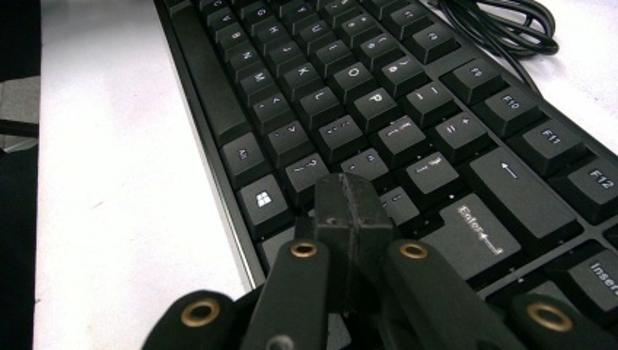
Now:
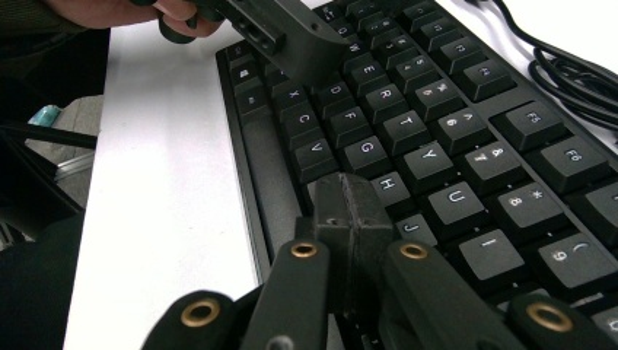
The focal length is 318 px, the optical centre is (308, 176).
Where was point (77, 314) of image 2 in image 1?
[45, 162]
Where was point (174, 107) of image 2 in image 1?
[111, 21]
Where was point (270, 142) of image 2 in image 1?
[192, 22]
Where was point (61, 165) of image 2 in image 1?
out of view
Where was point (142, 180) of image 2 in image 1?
[89, 73]
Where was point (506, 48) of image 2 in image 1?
out of view
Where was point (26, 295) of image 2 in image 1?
out of view
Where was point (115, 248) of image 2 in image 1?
[72, 118]
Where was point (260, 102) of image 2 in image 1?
out of view
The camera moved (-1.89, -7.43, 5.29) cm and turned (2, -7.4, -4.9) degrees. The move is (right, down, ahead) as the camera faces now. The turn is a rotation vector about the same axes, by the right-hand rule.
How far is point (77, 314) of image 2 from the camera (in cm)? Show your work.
Same point in image 1: (45, 162)
Lens distortion: small
Without the rotation = (45, 162) rotated by (-2, 7.4, 4.9) degrees = (110, 155)
Shift in y = 155 - 314 = -159 px
Pixels from centre = 155 - 176 = -21 px
Depth = (focal length * move down - pixels from centre * move ahead) / shift = (318 * (-7.43) - (-21) * 5.29) / (-159) = (-2362.74 - (-111.09)) / (-159) = -2251.65 / (-159) = 14.2 cm
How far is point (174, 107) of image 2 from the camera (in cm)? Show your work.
Same point in image 1: (111, 21)
Lens distortion: small
Without the rotation = (111, 21) rotated by (-2, 7.4, 4.9) degrees = (178, 31)
Shift in y = 31 - 107 = -76 px
Pixels from centre = 31 - 176 = -145 px
Depth = (focal length * move down - pixels from centre * move ahead) / shift = (318 * (-7.43) - (-145) * 5.29) / (-76) = (-2362.74 - (-767.05)) / (-76) = -1595.69 / (-76) = 21.0 cm
